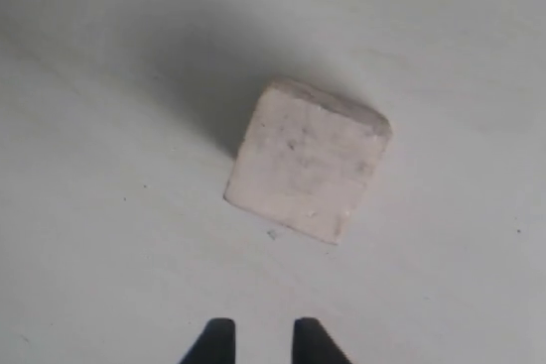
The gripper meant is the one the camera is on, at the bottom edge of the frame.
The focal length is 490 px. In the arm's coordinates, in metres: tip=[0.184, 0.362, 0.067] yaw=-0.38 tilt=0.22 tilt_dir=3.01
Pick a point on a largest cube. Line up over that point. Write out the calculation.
Largest cube: pixel (313, 148)
Spot straight below the gripper: (300, 222)
Error right in the image ≈ 0.007 m
Error up in the image ≈ 0.040 m
Image right, in the arm's axes = (cos(yaw), sin(yaw)) = (cos(-0.38), sin(-0.38)) = (0.929, -0.371)
Image up, in the arm's axes = (-sin(yaw), cos(yaw)) = (0.371, 0.929)
Move = error right * image right + error up * image up = 0.007 * (0.929, -0.371) + 0.040 * (0.371, 0.929) = (0.021, 0.035) m
Target = tip + move = (0.184, 0.362) + (0.021, 0.035) = (0.205, 0.397) m
Distance to move = sqrt(0.021^2 + 0.035^2) = 0.041 m
Lined up to begin with (within 0.02 m)? 0.041 >= 0.02, so no
